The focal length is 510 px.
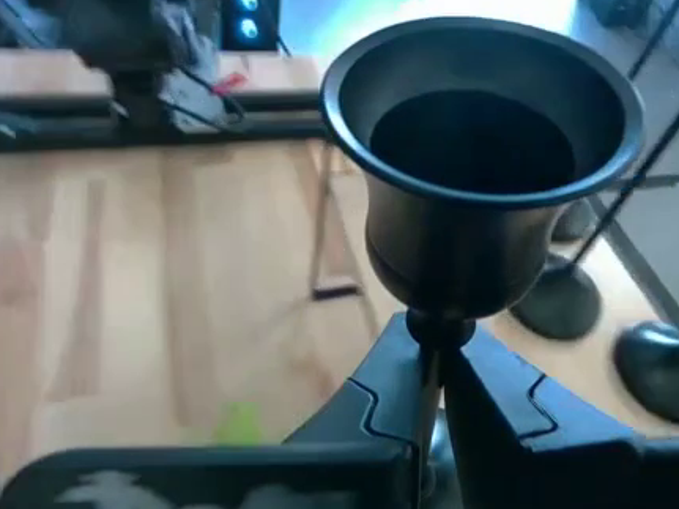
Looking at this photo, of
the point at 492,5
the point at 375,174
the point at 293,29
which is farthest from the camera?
the point at 492,5

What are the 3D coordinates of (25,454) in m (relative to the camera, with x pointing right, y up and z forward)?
(-0.216, -0.139, 0.378)

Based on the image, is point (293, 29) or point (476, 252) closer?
point (476, 252)

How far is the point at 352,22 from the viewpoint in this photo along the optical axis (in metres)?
2.53

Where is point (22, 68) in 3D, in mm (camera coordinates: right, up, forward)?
(-369, 218, 637)

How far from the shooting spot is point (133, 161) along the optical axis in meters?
0.57

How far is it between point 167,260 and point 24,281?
115mm

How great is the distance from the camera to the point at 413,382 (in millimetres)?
74

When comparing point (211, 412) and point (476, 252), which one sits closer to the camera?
point (476, 252)

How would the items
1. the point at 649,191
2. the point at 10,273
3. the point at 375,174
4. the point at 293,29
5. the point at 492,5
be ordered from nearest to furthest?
the point at 375,174, the point at 10,273, the point at 649,191, the point at 293,29, the point at 492,5

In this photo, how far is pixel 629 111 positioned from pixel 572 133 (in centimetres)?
1.3

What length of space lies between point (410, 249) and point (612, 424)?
35 millimetres

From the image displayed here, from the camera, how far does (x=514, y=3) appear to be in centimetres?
294.7

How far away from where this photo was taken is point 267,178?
1.903 ft

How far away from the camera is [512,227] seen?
0.214 ft

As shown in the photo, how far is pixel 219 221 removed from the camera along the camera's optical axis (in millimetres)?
534

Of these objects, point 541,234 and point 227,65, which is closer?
point 541,234

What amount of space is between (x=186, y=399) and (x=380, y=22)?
2.53m

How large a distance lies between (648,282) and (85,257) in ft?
5.96

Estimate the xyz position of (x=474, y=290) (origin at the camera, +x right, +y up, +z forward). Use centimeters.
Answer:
(2.1, -0.6, 7.8)

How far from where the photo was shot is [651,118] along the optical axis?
2402mm

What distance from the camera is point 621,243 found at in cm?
183.5

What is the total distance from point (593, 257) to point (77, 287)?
42.5cm
